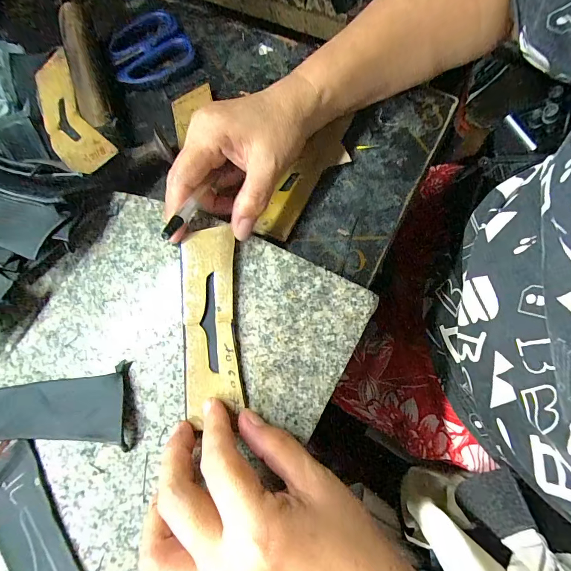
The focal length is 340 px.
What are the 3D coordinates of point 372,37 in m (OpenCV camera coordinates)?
(0.062, -0.178, 0.245)

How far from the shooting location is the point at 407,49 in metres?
0.25

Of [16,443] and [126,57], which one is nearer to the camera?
[16,443]

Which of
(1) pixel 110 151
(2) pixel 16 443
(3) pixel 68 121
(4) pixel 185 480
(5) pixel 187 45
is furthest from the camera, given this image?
(5) pixel 187 45

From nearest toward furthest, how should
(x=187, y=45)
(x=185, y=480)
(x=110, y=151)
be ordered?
(x=185, y=480)
(x=110, y=151)
(x=187, y=45)

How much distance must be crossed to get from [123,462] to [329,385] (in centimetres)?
13.4

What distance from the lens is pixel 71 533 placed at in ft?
0.65

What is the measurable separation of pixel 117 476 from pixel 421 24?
14.40 inches

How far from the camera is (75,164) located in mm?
267

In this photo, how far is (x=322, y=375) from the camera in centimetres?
21.5

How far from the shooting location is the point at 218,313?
0.23 m

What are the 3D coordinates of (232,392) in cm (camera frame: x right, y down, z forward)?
(-3.3, 6.6, 21.2)

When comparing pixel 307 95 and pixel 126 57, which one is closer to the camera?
pixel 307 95

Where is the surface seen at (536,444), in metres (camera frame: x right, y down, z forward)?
(0.177, 0.112, 0.241)

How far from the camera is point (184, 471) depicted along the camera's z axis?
0.17 meters

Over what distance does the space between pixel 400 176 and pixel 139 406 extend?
0.25 metres

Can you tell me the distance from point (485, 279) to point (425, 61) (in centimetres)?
17.8

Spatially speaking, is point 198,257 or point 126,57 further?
point 126,57

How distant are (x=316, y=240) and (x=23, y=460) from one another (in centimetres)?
23.8

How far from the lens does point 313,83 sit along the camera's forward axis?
9.44 inches

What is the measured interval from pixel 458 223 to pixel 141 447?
1.155 feet

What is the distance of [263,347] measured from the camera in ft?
0.73

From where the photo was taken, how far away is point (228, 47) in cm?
32.8
